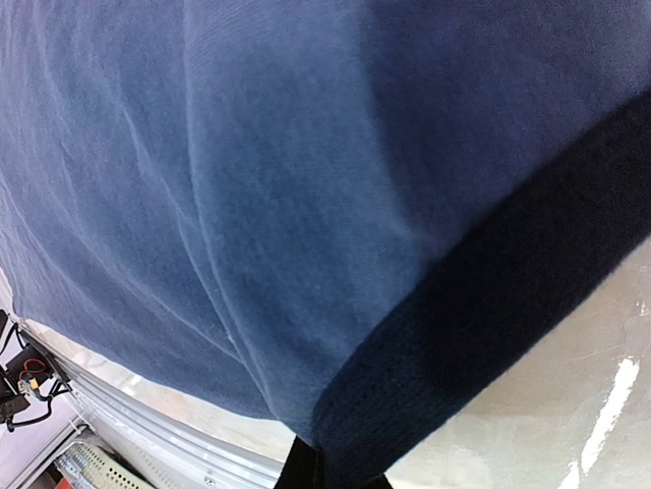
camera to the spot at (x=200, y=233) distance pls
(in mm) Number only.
90
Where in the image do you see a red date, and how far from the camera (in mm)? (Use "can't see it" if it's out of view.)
can't see it
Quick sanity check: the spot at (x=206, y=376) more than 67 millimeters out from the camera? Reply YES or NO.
YES
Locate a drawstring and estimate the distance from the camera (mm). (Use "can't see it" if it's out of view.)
can't see it
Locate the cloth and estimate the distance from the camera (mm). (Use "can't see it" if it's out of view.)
(x=255, y=183), 72 millimeters
